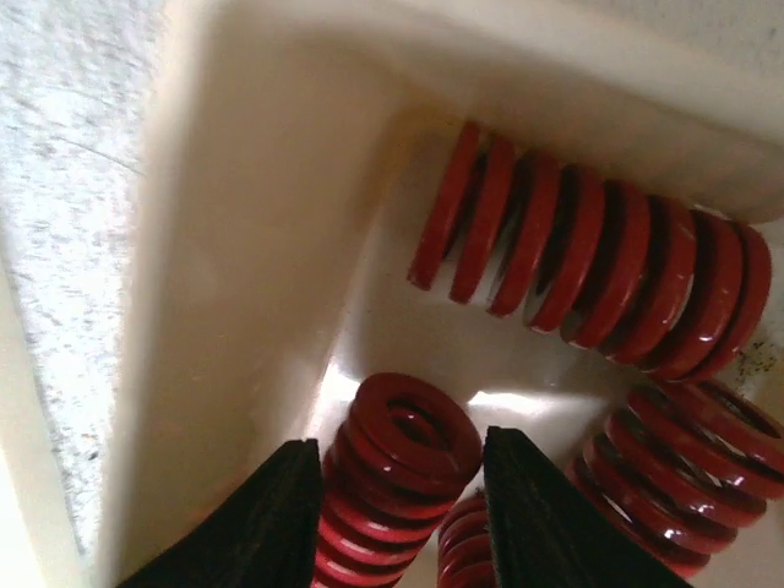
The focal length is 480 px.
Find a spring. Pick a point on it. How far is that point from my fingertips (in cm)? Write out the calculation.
Where the fingertips would meet: pixel (392, 456), depth ≈ 9.6 cm
Spring: pixel (646, 281), depth ≈ 8.5 cm
Ahead = object depth - fingertip depth = 8.5 - 9.6 = -1.1 cm
Right of the fingertips ≈ 4.5 cm
Down from the fingertips ≈ -3.5 cm
Distance = √(ahead² + right² + down²) = √((-1.1)² + 4.5² + (-3.5)²) = 5.8 cm
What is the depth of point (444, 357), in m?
0.111
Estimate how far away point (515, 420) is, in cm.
11.4
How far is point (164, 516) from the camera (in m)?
0.143
